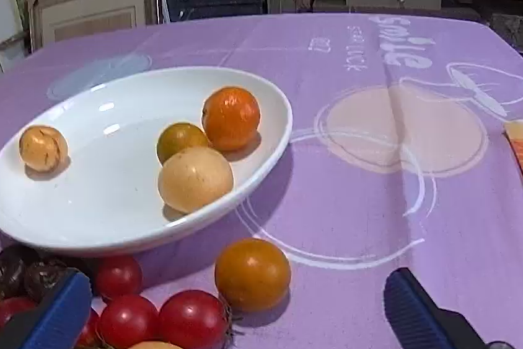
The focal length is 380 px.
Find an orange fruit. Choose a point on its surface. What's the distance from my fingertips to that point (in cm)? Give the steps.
Where the fingertips would meet: pixel (238, 274), depth ≈ 12.9 cm
Orange fruit: pixel (230, 117), depth ≈ 27.8 cm
Ahead = object depth − fingertip depth = 27.8 − 12.9 = 14.9 cm
Right of the fingertips ≈ -0.5 cm
Down from the fingertips ≈ -7.4 cm
Total distance = √(ahead² + right² + down²) = √(14.9² + (-0.5)² + (-7.4)²) = 16.6 cm
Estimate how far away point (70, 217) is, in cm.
26.3
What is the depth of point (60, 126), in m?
0.359
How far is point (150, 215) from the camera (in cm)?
25.3
